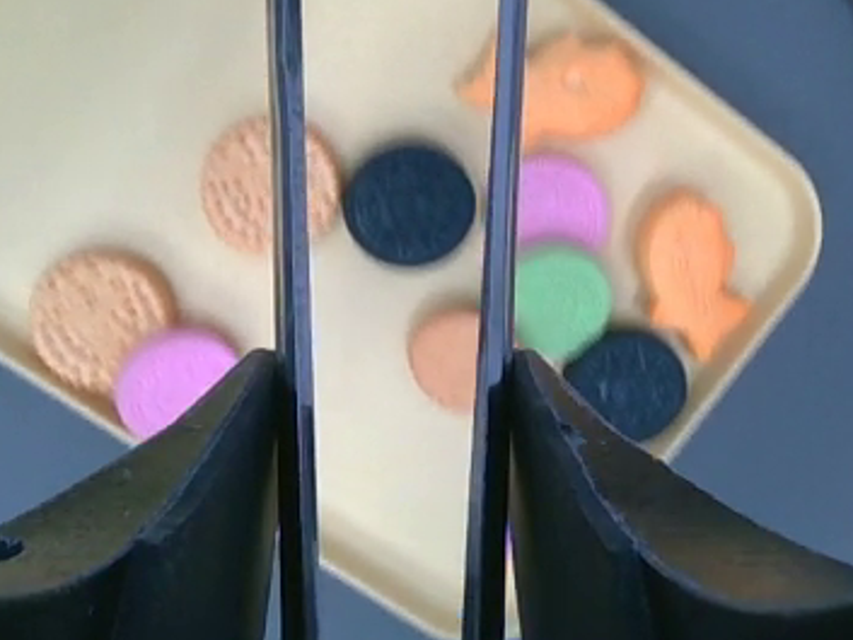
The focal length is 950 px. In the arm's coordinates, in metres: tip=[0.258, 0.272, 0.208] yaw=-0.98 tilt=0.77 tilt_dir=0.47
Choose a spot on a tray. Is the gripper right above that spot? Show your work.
Tray: pixel (35, 112)
Where the gripper would land: (342, 235)
Gap right in the picture: about -0.106 m
Gap up in the picture: about 0.043 m
Picture right, in the arm's axes = (cos(yaw), sin(yaw)) = (cos(-0.98), sin(-0.98)) = (0.557, -0.830)
Picture up, in the arm's axes = (-sin(yaw), cos(yaw)) = (0.830, 0.557)
Move = gap right * picture right + gap up * picture up = -0.106 * (0.557, -0.830) + 0.043 * (0.830, 0.557) = (-0.023, 0.112) m
New position = tip + move = (0.258, 0.272) + (-0.023, 0.112) = (0.235, 0.384) m
Distance to move = sqrt((-0.023)^2 + 0.112^2) = 0.114 m
Lined up (within 0.02 m)? 0.114 >= 0.02, so no
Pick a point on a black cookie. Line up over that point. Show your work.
Black cookie: pixel (409, 201)
Where the gripper would land: (342, 235)
Gap right in the picture: about 0.022 m
Gap up in the picture: about 0.013 m
Picture right, in the arm's axes = (cos(yaw), sin(yaw)) = (cos(-0.98), sin(-0.98)) = (0.557, -0.830)
Picture up, in the arm's axes = (-sin(yaw), cos(yaw)) = (0.830, 0.557)
Move = gap right * picture right + gap up * picture up = 0.022 * (0.557, -0.830) + 0.013 * (0.830, 0.557) = (0.023, -0.011) m
New position = tip + move = (0.258, 0.272) + (0.023, -0.011) = (0.281, 0.261) m
Distance to move = sqrt(0.023^2 + (-0.011)^2) = 0.025 m
Lined up already (within 0.02 m)? 0.025 >= 0.02, so no
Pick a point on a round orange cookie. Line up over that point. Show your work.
Round orange cookie: pixel (97, 303)
Where the gripper would land: (342, 235)
Gap right in the picture: about -0.085 m
Gap up in the picture: about -0.023 m
Picture right, in the arm's axes = (cos(yaw), sin(yaw)) = (cos(-0.98), sin(-0.98)) = (0.557, -0.830)
Picture up, in the arm's axes = (-sin(yaw), cos(yaw)) = (0.830, 0.557)
Move = gap right * picture right + gap up * picture up = -0.085 * (0.557, -0.830) + (-0.023) * (0.830, 0.557) = (-0.066, 0.058) m
New position = tip + move = (0.258, 0.272) + (-0.066, 0.058) = (0.192, 0.330) m
Distance to move = sqrt((-0.066)^2 + 0.058^2) = 0.088 m
Lined up already (within 0.02 m)? 0.088 >= 0.02, so no
